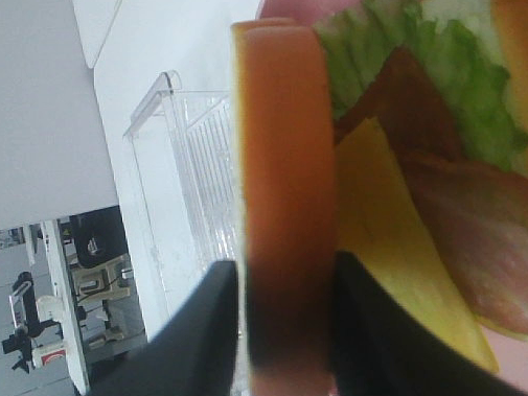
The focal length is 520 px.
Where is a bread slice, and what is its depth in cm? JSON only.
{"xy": [283, 101], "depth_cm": 10.0}
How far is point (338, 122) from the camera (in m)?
0.19
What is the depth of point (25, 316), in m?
2.19
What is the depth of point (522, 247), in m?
0.13
